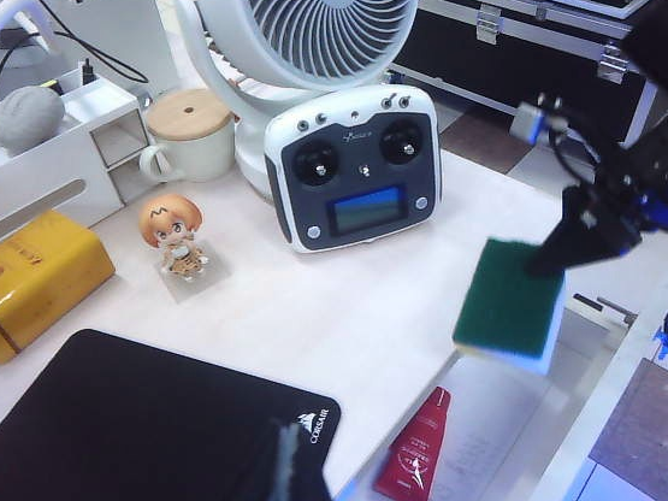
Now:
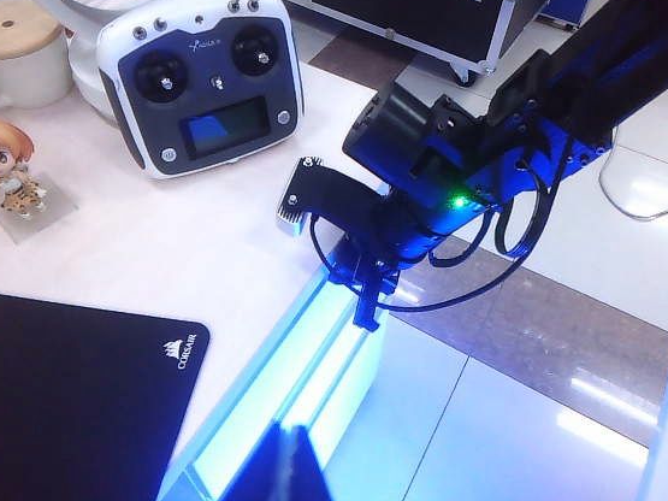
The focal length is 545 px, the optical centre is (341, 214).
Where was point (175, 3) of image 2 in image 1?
[335, 100]
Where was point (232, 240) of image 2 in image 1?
[366, 318]
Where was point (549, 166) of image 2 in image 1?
moved
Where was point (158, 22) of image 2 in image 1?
[319, 117]
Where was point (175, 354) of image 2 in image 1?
[308, 427]
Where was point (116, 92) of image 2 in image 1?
[276, 175]
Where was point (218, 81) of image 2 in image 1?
[365, 168]
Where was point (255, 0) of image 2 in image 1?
[407, 98]
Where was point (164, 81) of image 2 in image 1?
[318, 167]
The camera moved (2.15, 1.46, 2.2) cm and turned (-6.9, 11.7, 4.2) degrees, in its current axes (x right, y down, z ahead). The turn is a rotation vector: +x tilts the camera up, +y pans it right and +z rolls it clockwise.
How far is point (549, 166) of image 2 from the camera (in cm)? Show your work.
In image 1: it moved, so can't triangulate
Depth ≈ 32.0 cm
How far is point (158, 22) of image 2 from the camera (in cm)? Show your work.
In image 1: (319, 117)
Lens distortion: small
With the camera's turn undone = (319, 117) rotated by (6.9, -11.7, -4.2) degrees = (192, 49)
Parallax in x = 192 − 158 = 34 px
Pixels from centre = 192 − 341 = -149 px
Depth = (focal length × move right − pixels from centre × move ahead) ÷ parallax = (545 × 2.15 − (-149) × 2.2) ÷ 34 = (1171.75 − (-327.8)) ÷ 34 = 1499.55 ÷ 34 = 44.1 cm
